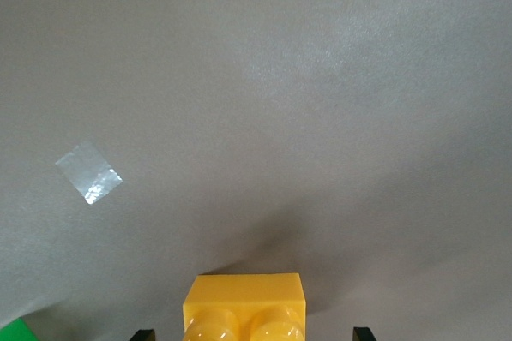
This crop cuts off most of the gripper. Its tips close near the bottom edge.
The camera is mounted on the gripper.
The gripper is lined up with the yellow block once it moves 10 millimeters to the left and 8 millimeters up.
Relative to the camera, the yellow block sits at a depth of 169 millimeters.
